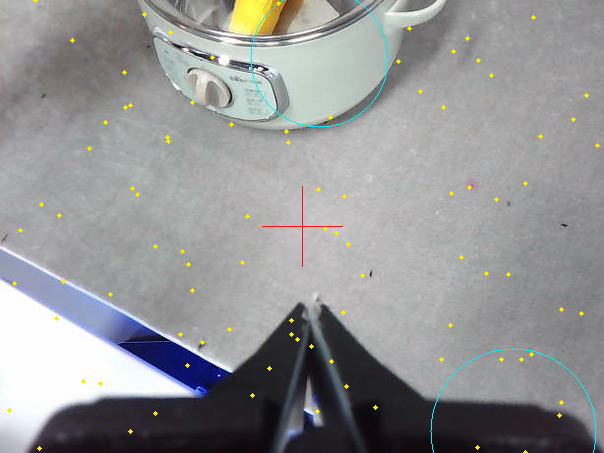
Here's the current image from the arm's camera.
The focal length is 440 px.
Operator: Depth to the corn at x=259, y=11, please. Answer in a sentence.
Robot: The depth of the corn at x=259, y=11 is 40.4 centimeters.
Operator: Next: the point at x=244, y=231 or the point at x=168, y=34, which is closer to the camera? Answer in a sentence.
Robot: For the point at x=244, y=231 versus the point at x=168, y=34, closer to the camera is the point at x=168, y=34.
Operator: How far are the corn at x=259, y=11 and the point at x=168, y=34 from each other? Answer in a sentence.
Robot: The corn at x=259, y=11 and the point at x=168, y=34 sit about 9.4 centimeters from each other.
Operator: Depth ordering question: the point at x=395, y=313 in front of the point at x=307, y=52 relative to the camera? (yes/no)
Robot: No.
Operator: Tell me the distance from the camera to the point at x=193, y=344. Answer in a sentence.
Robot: The z-distance from the camera to the point at x=193, y=344 is 39.2 centimeters.
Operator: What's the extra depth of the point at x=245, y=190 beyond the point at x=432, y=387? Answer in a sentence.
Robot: From the viewpoint, the point at x=245, y=190 is farther than the point at x=432, y=387 by approximately 6.6 centimeters.
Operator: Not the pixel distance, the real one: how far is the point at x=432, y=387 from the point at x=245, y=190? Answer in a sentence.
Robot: Taking depth into account, the point at x=432, y=387 and the point at x=245, y=190 are 24.7 centimeters apart.
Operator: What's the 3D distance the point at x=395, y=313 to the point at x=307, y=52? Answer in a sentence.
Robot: In the real scene, the point at x=395, y=313 and the point at x=307, y=52 are separated by 23.1 centimeters, point to point.
